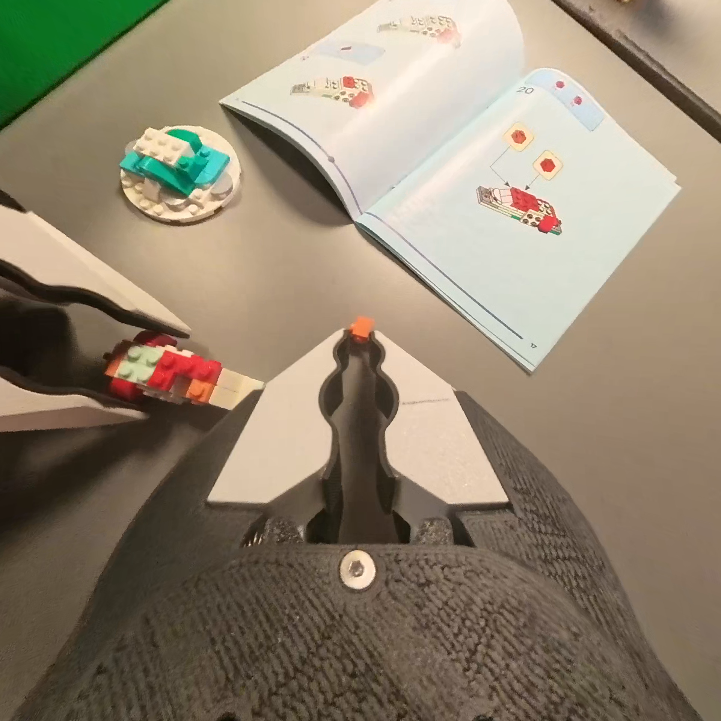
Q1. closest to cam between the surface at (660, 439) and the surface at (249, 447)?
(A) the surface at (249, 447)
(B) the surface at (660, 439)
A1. A

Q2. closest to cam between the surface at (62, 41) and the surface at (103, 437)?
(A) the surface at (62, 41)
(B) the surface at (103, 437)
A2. B

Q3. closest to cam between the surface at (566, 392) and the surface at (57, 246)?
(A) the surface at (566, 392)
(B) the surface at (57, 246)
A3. B

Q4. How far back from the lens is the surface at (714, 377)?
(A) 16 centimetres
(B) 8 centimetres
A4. A

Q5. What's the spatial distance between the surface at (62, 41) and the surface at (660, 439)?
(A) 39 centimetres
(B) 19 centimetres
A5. A

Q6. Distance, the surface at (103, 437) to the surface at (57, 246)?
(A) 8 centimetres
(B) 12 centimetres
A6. A

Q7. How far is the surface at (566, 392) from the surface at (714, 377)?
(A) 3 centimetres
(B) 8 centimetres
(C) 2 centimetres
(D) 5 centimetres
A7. B

